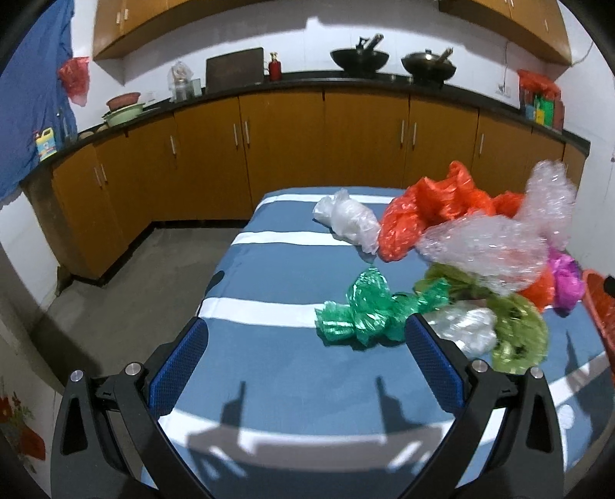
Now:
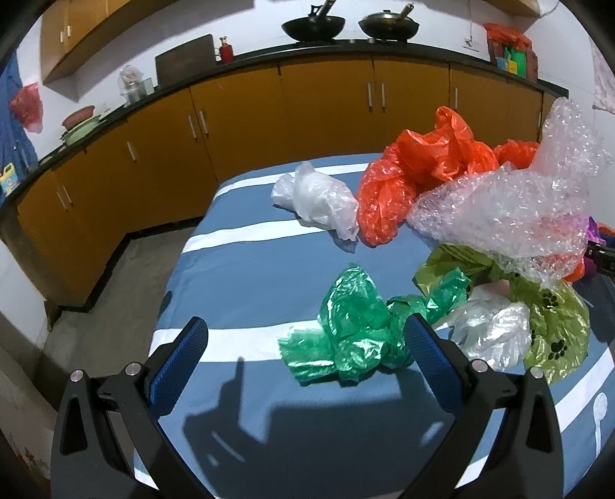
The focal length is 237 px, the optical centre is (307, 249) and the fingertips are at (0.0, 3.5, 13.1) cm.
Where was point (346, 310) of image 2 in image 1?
[365, 294]
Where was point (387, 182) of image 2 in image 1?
[404, 215]
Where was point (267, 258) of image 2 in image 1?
[306, 258]
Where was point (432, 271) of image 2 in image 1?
[428, 283]
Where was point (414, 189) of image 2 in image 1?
[424, 222]
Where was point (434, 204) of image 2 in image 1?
[437, 236]
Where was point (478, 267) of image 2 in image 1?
[462, 284]
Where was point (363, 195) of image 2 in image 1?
[385, 222]
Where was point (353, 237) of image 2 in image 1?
[373, 251]
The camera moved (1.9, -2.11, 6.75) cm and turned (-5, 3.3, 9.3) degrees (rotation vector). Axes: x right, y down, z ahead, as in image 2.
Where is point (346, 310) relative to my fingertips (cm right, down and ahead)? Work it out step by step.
Match in image 1: (365, 294)
Lens distortion: small
Without the rotation = (365, 294) rotated by (5, -3.3, -9.3) degrees = (355, 264)
Shift in y = 264 − 310 = -46 px
Pixels from centre = 264 − 249 = 15 px
Depth = (focal length × move down − pixels from centre × move ahead) / shift = (237 × (-2.11) − 15 × 6.75) / (-46) = (-500.07 − 101.25) / (-46) = -601.32 / (-46) = 13.1 cm
Right of the camera = (x − centre x) × depth / focal length = (346 − 307) × 13.1 / 237 = 2.2 cm
Down from the camera = (y − centre y) × depth / focal length = (310 − 249) × 13.1 / 237 = 3.4 cm
From the fingertips = (right, down, depth) − fingertips = (2.2, 3.4, 13.1) − (0.0, 3.5, 13.1) = (2.2, -0.1, 0.0) cm
Between the fingers? maybe
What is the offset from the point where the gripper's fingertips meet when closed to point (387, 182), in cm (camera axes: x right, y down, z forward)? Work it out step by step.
Match in image 1: (404, 215)
Lens distortion: small
Without the rotation = (404, 215) rotated by (5, -3.3, -9.3) degrees = (382, 180)
Shift in x = 382 − 387 = -5 px, too small to triangulate
Estimated depth ≈ 21.8 cm
Right of the camera ≈ 7.9 cm
Down from the camera ≈ -6.6 cm
From the fingertips = (right, down, depth) − fingertips = (7.9, -6.6, 21.8) − (0.0, 3.5, 13.1) = (7.9, -10.1, 8.7) cm
Between the fingers? no
